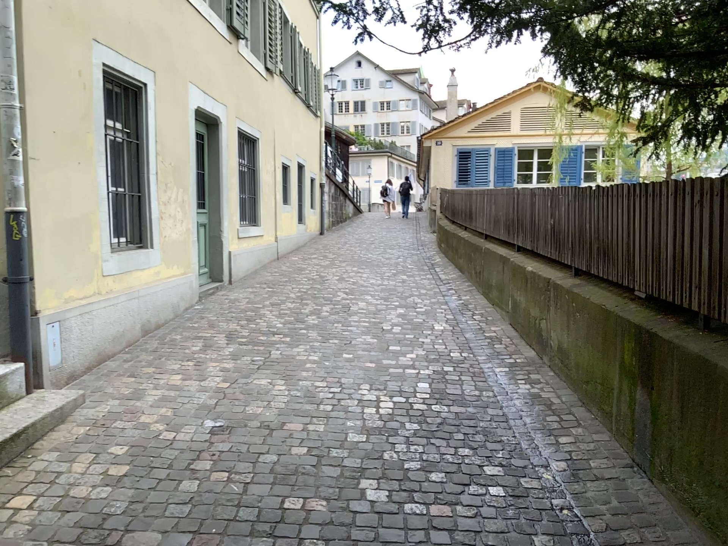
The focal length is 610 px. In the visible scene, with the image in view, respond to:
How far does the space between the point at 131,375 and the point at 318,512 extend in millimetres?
2172

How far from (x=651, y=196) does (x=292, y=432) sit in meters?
2.26

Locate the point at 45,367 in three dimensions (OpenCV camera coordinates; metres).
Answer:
(-1.94, 0.58, 3.77)

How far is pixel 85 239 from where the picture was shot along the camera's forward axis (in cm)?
430

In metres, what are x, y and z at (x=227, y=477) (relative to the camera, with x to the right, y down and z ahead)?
(-0.61, 0.96, 2.85)

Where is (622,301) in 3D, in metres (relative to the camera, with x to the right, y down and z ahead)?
(1.46, 0.15, 3.33)

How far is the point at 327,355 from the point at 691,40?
10.6 feet

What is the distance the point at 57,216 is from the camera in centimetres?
391

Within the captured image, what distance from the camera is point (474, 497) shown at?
275cm

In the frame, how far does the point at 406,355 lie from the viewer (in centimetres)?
494

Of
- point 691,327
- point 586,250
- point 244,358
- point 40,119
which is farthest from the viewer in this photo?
point 244,358

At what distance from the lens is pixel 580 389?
155 inches

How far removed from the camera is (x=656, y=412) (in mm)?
2789

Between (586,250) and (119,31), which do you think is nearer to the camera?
(586,250)

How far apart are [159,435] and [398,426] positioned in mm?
1330

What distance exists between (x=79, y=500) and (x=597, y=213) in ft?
10.6

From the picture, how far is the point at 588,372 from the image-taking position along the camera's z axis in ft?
12.2

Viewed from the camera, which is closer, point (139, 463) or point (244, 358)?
point (139, 463)

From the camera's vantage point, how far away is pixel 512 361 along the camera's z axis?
485 centimetres

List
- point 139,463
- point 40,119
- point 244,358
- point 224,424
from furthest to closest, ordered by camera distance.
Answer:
point 244,358
point 40,119
point 224,424
point 139,463

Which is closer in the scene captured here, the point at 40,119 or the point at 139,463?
the point at 139,463

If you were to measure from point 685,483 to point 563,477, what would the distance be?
0.56m

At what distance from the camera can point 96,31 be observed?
449cm
